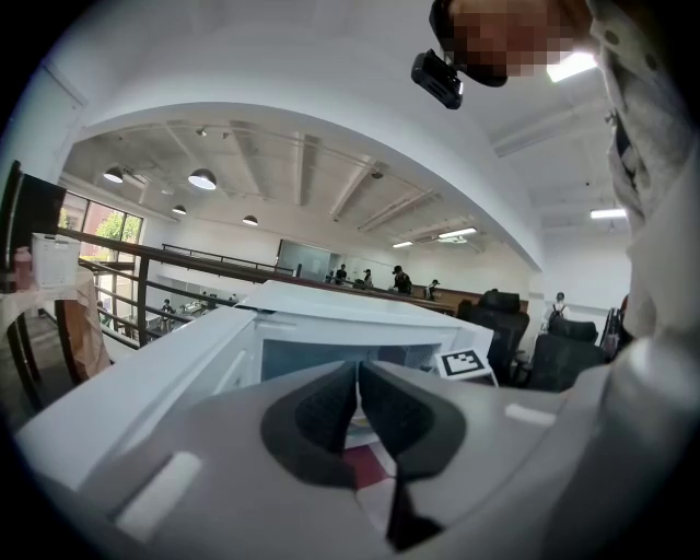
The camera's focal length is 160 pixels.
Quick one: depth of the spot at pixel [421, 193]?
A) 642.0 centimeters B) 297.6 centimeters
B) 297.6 centimeters
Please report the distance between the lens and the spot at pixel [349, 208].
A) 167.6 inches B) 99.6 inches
A) 167.6 inches
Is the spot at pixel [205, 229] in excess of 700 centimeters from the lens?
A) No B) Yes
A) No
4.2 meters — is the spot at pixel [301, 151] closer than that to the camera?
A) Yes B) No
A) Yes
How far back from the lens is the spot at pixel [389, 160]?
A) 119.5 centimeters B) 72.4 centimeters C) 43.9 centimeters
A) 119.5 centimeters
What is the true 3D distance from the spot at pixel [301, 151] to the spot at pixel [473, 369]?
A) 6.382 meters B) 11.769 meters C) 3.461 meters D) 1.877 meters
C) 3.461 meters
